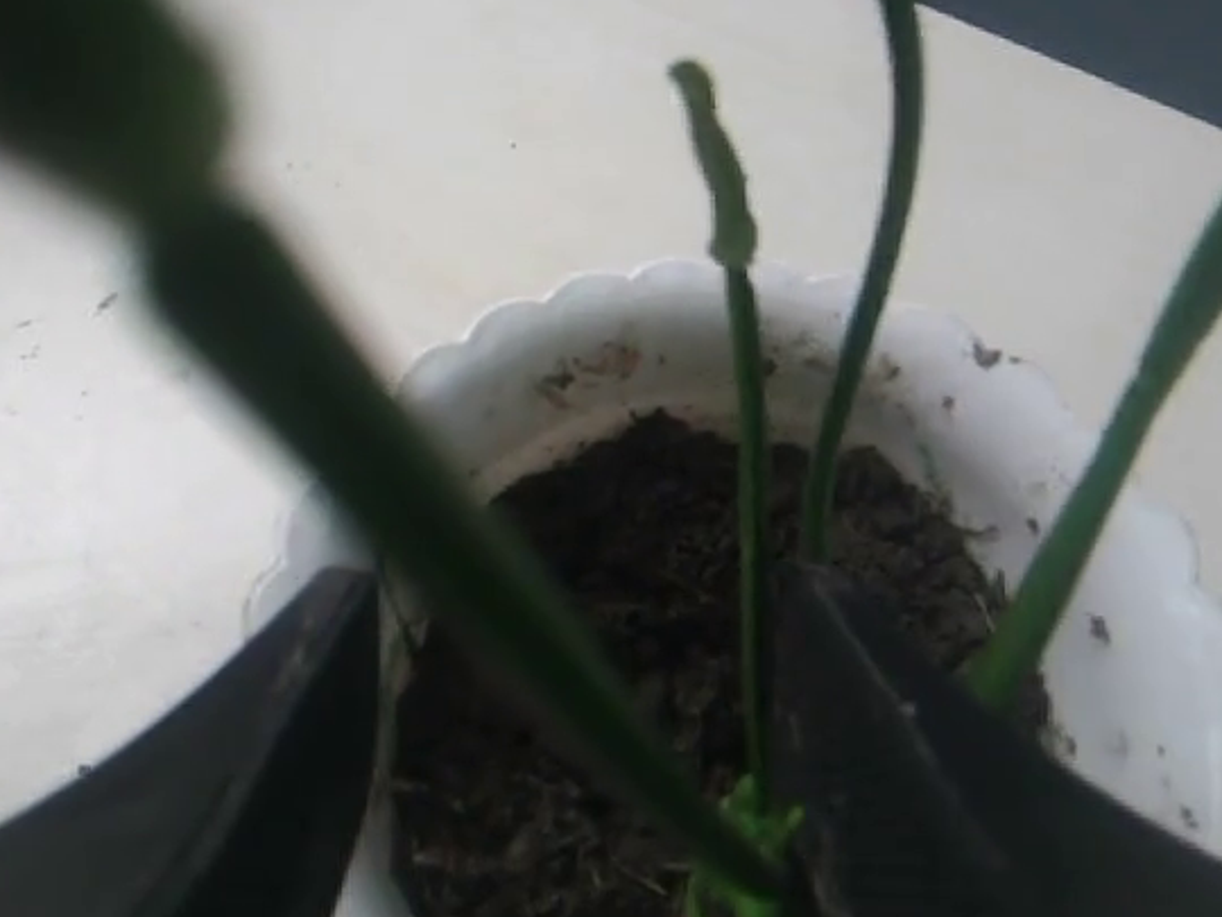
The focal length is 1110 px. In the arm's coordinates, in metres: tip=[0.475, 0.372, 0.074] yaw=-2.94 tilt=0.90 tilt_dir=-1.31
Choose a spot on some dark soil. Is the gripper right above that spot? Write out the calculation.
Dark soil: at (521, 856)
Spot straight below the gripper: (594, 748)
Offset right in the picture ~ -0.009 m
Offset up in the picture ~ -0.015 m
Picture right, in the arm's axes = (cos(yaw), sin(yaw)) = (cos(-2.94), sin(-2.94)) = (-0.980, -0.200)
Picture up, in the arm's axes = (-sin(yaw), cos(yaw)) = (0.200, -0.980)
Move = offset right * picture right + offset up * picture up = -0.009 * (-0.980, -0.200) + (-0.015) * (0.200, -0.980) = (0.006, 0.017) m
Target = tip + move = (0.475, 0.372) + (0.006, 0.017) = (0.481, 0.389) m
Length of the move = sqrt(0.006**2 + 0.017**2) = 0.018 m
Lined up (within 0.02 m)? 0.018 < 0.02, so yes
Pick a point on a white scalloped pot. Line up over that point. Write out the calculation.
White scalloped pot: at (551, 374)
Spot straight below the gripper: (594, 748)
Offset right in the picture ~ -0.006 m
Offset up in the picture ~ 0.050 m
Picture right, in the arm's axes = (cos(yaw), sin(yaw)) = (cos(-2.94), sin(-2.94)) = (-0.980, -0.200)
Picture up, in the arm's axes = (-sin(yaw), cos(yaw)) = (0.200, -0.980)
Move = offset right * picture right + offset up * picture up = -0.006 * (-0.980, -0.200) + 0.050 * (0.200, -0.980) = (0.016, -0.048) m
Target = tip + move = (0.475, 0.372) + (0.016, -0.048) = (0.491, 0.324) m
Length of the move = sqrt(0.016**2 + (-0.048)**2) = 0.051 m
Lined up already (within 0.02 m)? 0.051 >= 0.02, so no
